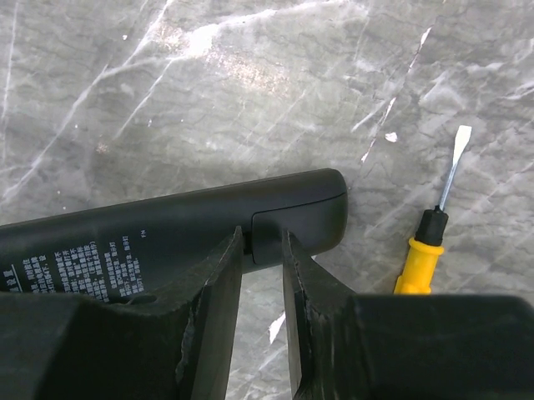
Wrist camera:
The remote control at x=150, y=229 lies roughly 1.9 inches from the fingertips.
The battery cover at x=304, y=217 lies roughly 1.0 inches from the fingertips.
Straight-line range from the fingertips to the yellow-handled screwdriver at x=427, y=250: 3.9 inches.
